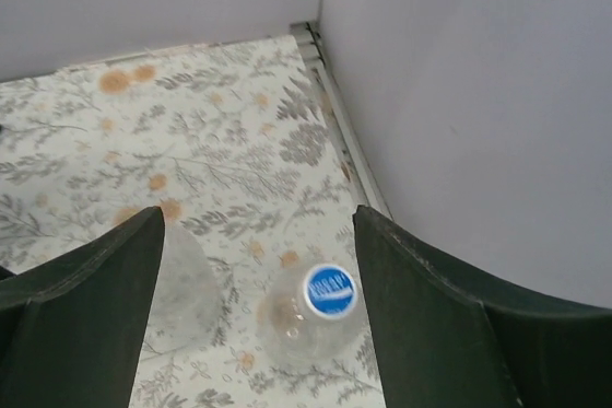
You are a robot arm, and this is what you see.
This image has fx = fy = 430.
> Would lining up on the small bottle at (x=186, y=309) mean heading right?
no
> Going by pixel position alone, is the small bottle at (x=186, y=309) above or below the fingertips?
below
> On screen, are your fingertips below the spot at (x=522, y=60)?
yes
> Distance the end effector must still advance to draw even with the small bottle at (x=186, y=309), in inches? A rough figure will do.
3 inches
